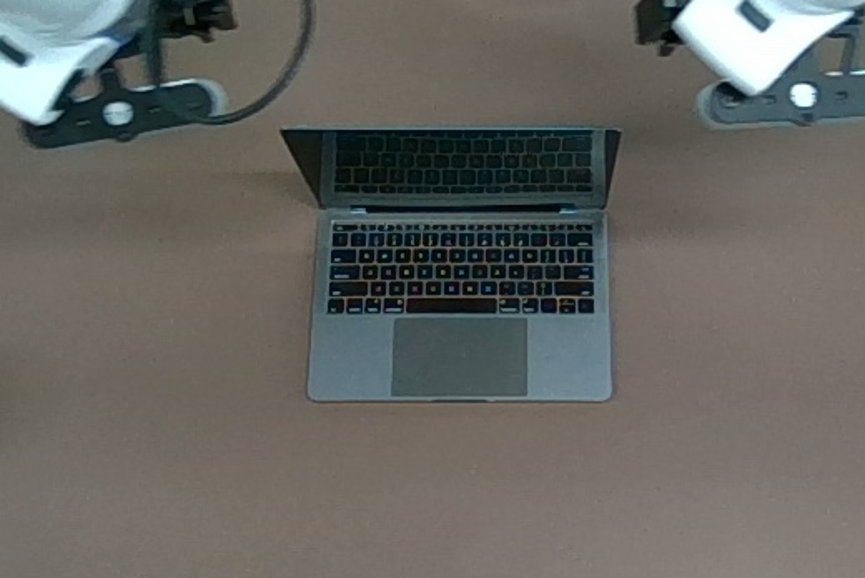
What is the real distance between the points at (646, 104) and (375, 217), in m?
0.327
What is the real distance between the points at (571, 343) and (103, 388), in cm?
47.4
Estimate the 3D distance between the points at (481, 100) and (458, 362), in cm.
31.0
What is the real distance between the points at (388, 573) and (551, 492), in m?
0.176
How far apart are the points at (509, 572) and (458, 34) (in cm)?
59.8
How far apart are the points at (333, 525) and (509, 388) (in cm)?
21.9
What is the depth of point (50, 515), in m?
1.053
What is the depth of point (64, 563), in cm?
103.8
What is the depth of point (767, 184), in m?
1.171
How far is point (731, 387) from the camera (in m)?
1.100
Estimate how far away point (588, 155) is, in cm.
115.1
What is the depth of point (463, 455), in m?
1.075
